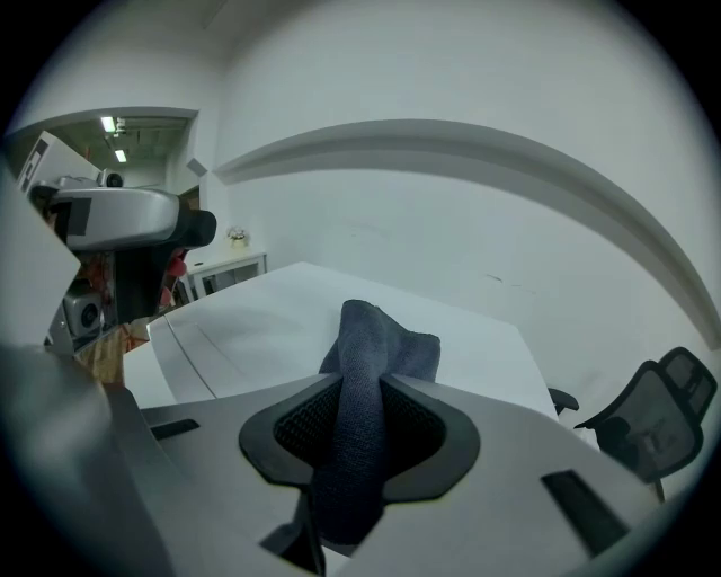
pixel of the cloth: (372,351)
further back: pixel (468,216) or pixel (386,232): pixel (386,232)
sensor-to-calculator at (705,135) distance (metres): calculator not found
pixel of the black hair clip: not in view
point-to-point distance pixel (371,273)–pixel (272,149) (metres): 0.97
